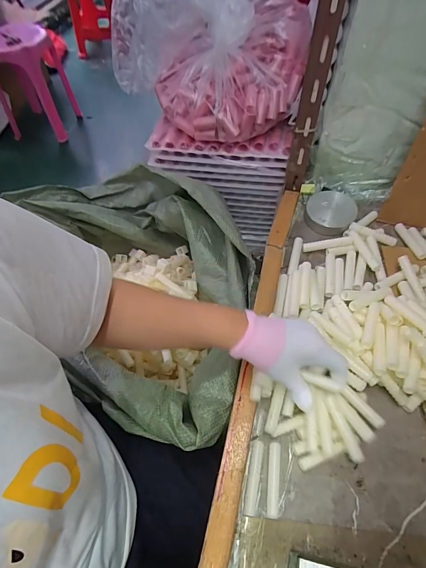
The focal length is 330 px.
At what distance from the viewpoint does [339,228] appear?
0.58 meters

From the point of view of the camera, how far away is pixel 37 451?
0.713 feet

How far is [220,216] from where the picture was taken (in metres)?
0.56

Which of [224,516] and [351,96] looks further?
[351,96]

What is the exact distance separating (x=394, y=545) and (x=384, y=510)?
0.108 feet

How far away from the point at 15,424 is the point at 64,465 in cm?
5.8

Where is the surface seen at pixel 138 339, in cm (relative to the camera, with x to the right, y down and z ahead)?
(-9.2, 7.3, 40.3)

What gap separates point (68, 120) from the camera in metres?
2.12

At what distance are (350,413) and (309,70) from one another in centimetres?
45.5

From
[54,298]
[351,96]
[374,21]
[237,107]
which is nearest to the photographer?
[54,298]

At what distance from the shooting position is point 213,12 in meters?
0.66

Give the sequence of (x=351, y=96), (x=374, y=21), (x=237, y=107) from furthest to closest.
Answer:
(x=237, y=107) > (x=351, y=96) > (x=374, y=21)

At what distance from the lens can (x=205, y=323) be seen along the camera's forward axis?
1.239ft

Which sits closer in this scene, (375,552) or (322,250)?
(375,552)

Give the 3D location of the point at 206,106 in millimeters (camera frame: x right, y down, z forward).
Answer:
(-10, -307, 629)

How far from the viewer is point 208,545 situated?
0.991ft

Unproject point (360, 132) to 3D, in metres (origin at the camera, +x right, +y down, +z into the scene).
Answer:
(0.251, -0.250, 0.588)

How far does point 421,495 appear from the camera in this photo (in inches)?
13.46

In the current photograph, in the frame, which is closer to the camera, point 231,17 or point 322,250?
point 322,250

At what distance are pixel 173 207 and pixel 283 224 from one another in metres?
0.22

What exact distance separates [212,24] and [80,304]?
614 millimetres

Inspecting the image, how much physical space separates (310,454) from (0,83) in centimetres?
229.6

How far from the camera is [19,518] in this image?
0.668ft
